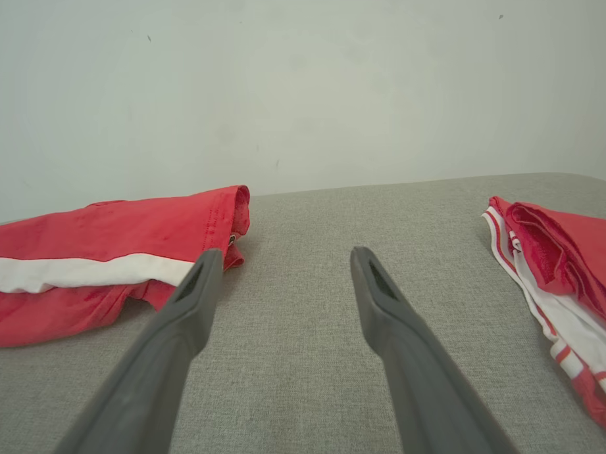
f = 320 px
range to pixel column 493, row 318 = 21.6 cm
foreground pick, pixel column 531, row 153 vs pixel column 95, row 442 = Pixel column 95, row 442
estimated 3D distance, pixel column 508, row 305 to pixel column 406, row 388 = 20.3 cm
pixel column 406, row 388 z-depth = 6.6 cm
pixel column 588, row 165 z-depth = 56.9 cm
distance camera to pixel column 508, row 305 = 22.5 cm
